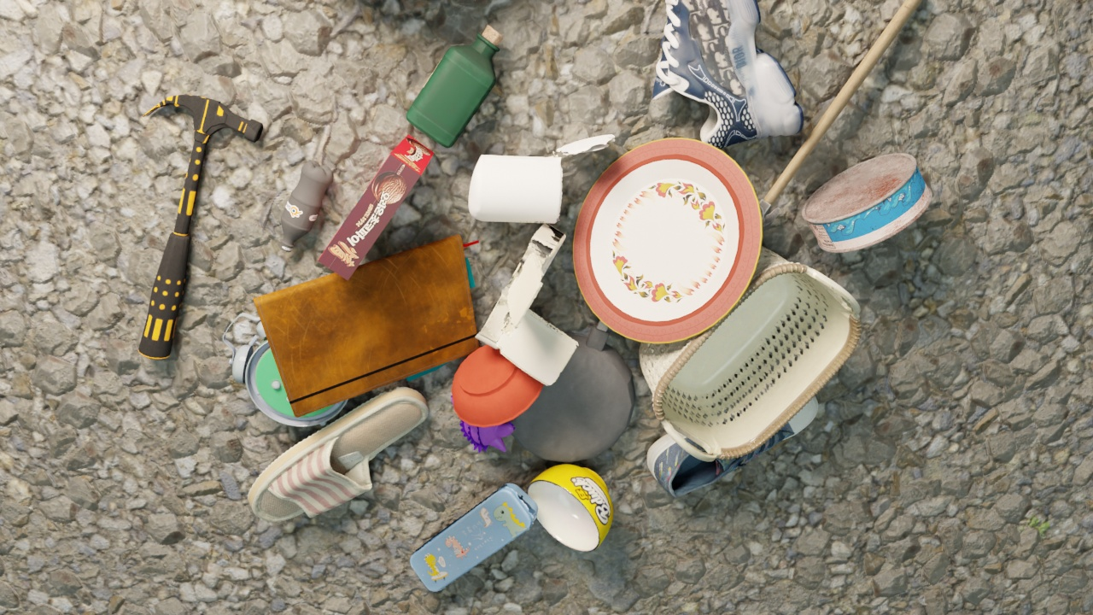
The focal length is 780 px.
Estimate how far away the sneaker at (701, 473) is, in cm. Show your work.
Edge pixels: (646, 459), (816, 415)
True span across the line of sight ≈ 22.6 cm
Span in the image = √((816 - 646)² + (459 - 415)²) = 176 px
Distance from the camera = focal length · true span / span in the image = 780 · 22.6 / 176 = 100.2 cm
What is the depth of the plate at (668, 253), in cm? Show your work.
Edge pixels: (664, 138), (664, 344)
True span across the line of sight ≈ 23.0 cm
Span in the image = 344 - 138 = 206 px
Distance from the camera = focal length · true span / span in the image = 780 · 23.0 / 206 = 87.1 cm
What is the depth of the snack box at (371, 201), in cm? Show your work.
Edge pixels: (420, 143), (333, 271)
True span across the line of sight ≈ 16.8 cm
Span in the image = √((420 - 333)² + (271 - 143)²) = 155 px
Distance from the camera = focal length · true span / span in the image = 780 · 16.8 / 155 = 84.5 cm
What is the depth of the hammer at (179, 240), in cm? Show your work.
Edge pixels: (239, 115), (140, 353)
True span across the line of sight ≈ 29.9 cm
Span in the image = √((239 - 140)² + (353 - 115)²) = 258 px
Distance from the camera = focal length · true span / span in the image = 780 · 29.9 / 258 = 90.4 cm
